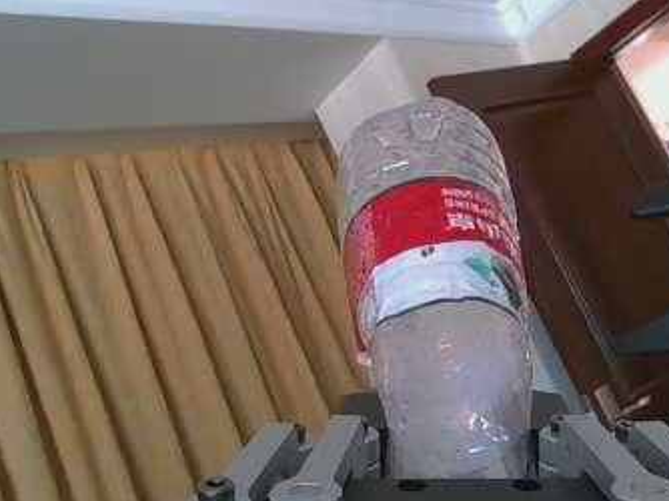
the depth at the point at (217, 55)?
Approx. 226.5 cm.
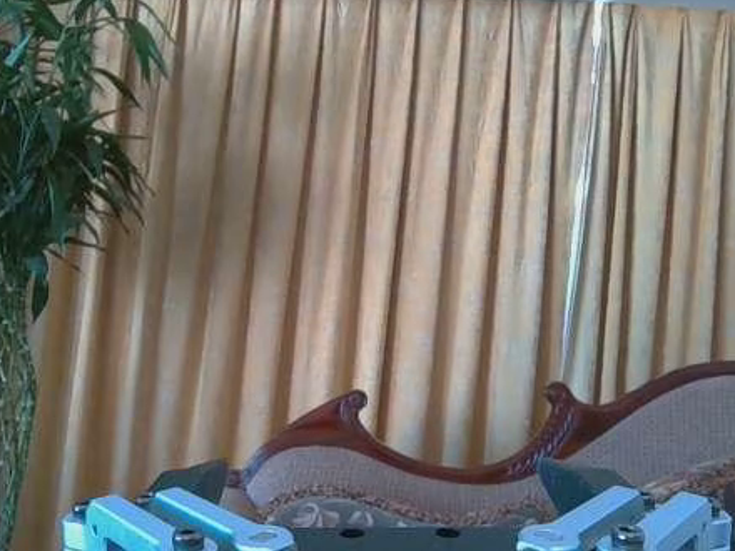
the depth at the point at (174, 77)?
Approx. 247.1 cm.
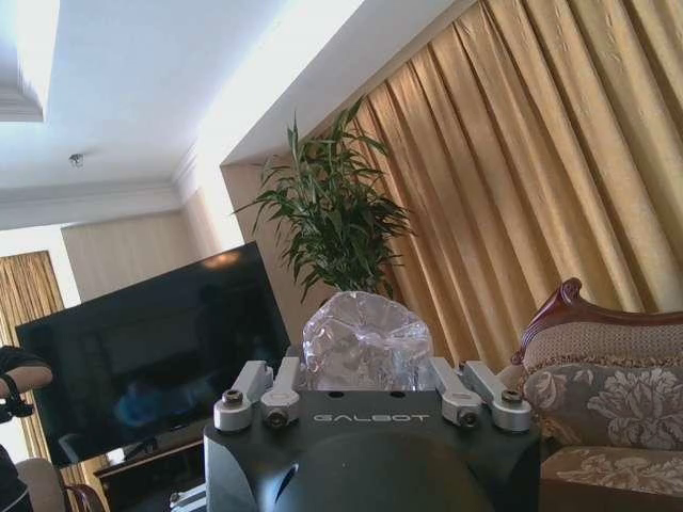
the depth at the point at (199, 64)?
Approx. 225.3 cm.
